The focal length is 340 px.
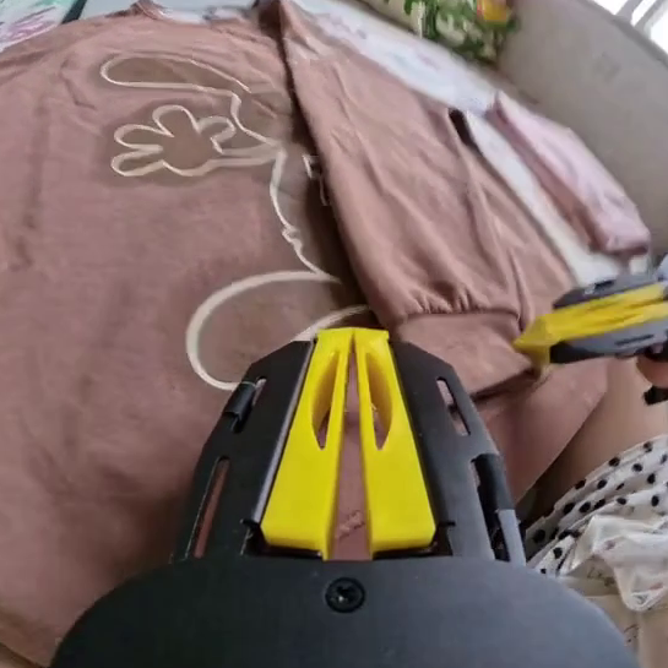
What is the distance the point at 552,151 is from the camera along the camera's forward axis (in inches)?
19.58

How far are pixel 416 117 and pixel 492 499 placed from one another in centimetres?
40.5

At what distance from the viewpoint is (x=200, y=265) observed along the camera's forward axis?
17.1cm

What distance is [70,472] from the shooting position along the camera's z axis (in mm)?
107

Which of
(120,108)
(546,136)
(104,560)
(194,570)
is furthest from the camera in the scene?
(546,136)

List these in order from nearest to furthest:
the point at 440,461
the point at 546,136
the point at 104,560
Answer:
1. the point at 440,461
2. the point at 104,560
3. the point at 546,136

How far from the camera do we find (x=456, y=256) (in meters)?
0.238

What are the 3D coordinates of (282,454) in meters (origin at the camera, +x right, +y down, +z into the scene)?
(-0.012, 0.028, 0.078)

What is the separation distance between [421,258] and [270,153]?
135 millimetres

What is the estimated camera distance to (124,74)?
0.755 feet

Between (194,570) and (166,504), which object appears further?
(166,504)

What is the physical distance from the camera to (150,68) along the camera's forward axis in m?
0.245

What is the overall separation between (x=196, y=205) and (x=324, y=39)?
378 millimetres

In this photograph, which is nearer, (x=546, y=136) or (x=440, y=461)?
(x=440, y=461)

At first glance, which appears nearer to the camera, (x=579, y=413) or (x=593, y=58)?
(x=579, y=413)

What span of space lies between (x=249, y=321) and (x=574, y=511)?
35.4 cm

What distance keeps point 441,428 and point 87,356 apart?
5.71 inches

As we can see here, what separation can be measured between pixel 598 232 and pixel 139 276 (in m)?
0.604

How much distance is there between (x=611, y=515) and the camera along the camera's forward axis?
237 mm

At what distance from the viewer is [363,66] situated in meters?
0.371

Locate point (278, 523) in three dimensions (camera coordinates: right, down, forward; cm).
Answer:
(-1.1, 3.8, 6.3)

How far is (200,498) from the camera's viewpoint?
0.068 metres

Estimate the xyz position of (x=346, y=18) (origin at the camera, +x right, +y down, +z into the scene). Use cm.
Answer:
(1.9, -76.1, 62.2)
